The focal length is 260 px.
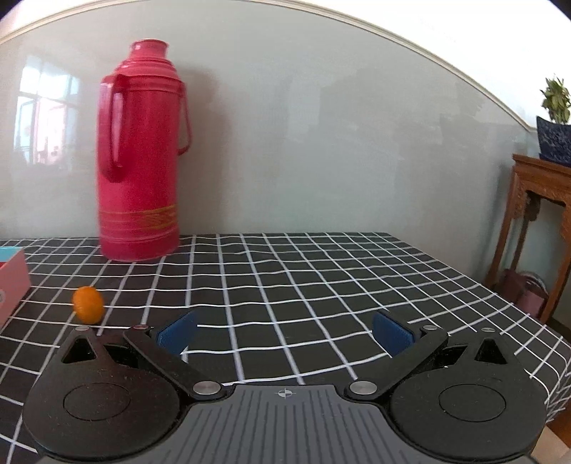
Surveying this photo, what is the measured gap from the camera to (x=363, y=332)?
0.266m

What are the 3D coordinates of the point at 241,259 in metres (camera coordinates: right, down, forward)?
(-0.068, 0.022, 0.419)

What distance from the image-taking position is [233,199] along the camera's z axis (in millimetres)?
533

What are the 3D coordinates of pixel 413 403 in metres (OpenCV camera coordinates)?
(0.029, 0.035, 0.047)

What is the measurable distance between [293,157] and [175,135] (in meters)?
0.258

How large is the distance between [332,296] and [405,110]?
0.546 meters

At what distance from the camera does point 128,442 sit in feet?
0.110

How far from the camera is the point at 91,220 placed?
45.1 centimetres

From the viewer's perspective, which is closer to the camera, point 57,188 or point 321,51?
point 57,188

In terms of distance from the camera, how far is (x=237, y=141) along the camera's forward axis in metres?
0.499

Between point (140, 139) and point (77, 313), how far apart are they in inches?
9.86

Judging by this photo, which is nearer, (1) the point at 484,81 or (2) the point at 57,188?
(2) the point at 57,188

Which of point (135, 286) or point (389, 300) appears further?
point (389, 300)

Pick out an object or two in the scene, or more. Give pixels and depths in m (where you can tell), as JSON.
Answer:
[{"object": "orange", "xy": [87, 304], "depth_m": 0.204}, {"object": "wooden stand", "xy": [504, 227], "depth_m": 0.695}, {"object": "potted plant", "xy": [555, 117]}]

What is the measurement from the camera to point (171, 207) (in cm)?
40.6

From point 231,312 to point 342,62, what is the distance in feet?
1.872

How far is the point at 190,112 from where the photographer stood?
17.79 inches

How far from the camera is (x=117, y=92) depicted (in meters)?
0.265
